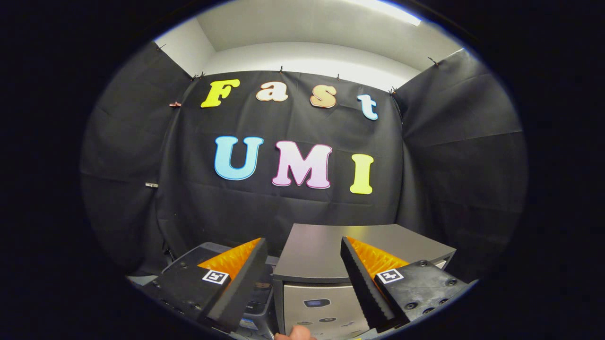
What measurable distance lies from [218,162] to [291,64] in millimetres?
399

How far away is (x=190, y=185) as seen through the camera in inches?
10.54

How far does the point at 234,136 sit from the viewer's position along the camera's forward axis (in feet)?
0.988

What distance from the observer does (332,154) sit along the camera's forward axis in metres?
0.322

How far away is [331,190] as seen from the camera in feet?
1.020

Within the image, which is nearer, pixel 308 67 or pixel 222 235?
pixel 222 235

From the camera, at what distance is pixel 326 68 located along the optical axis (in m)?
0.367

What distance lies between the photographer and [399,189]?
321mm

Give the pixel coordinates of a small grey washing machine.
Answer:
(312, 257)

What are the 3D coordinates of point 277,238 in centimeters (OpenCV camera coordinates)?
(-5.8, 14.3, 28.3)

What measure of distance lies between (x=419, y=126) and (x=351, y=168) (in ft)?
0.688

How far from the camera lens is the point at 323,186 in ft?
1.018

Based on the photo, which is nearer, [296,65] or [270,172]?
[270,172]

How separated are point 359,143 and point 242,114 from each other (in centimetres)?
28.4

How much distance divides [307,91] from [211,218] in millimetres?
412

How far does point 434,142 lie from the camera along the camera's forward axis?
23.6 centimetres

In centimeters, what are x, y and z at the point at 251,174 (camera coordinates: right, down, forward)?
(-10.9, -0.5, 29.5)
